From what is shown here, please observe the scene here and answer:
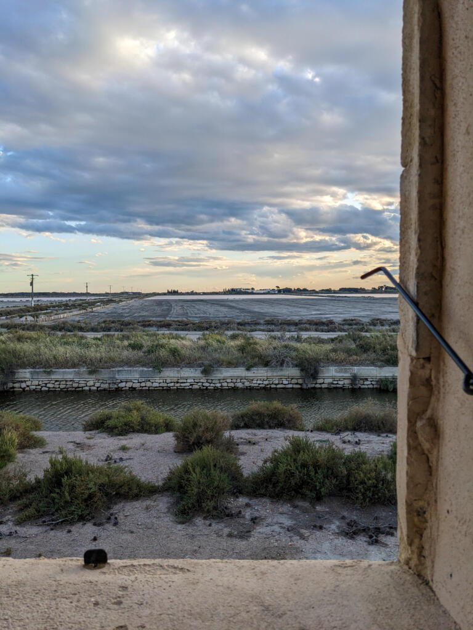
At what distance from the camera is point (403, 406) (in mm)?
2379

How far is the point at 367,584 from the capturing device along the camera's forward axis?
2.26 meters

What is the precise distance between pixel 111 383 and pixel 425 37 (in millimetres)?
17547

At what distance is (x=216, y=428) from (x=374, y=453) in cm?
312

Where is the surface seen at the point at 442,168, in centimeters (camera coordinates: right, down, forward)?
(103, -74, 217)

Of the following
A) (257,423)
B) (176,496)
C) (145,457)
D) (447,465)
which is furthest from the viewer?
(257,423)

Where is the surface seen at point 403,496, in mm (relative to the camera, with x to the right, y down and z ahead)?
(917, 994, 2365)

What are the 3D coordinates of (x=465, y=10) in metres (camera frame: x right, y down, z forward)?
(1.02, -1.35, 1.91)

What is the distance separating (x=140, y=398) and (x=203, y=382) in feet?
9.10

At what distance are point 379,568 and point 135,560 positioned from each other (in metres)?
1.50

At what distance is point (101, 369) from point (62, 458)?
484 inches

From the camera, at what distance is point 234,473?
6.81m

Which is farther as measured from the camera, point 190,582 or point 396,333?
point 396,333

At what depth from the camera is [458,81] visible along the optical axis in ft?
6.55

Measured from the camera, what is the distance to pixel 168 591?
231 centimetres

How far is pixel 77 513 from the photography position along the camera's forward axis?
570 cm

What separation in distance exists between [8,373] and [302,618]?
18490mm

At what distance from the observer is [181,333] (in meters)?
33.3

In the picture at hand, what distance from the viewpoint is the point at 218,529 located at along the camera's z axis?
5.41 metres

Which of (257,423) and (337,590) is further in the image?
(257,423)

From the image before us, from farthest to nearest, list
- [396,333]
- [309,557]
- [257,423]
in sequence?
[396,333] > [257,423] > [309,557]

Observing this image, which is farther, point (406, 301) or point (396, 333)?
point (396, 333)

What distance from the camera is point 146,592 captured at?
91.0 inches
